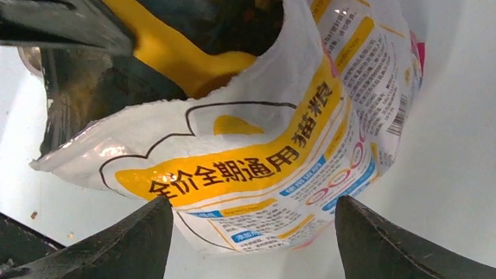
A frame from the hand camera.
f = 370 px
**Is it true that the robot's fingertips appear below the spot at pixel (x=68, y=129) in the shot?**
Yes.

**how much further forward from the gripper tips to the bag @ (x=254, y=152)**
Close to 3.7 cm.

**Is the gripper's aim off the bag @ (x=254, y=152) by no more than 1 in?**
Yes

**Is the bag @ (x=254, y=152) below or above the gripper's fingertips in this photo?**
In the photo, the bag @ (x=254, y=152) is above the gripper's fingertips.

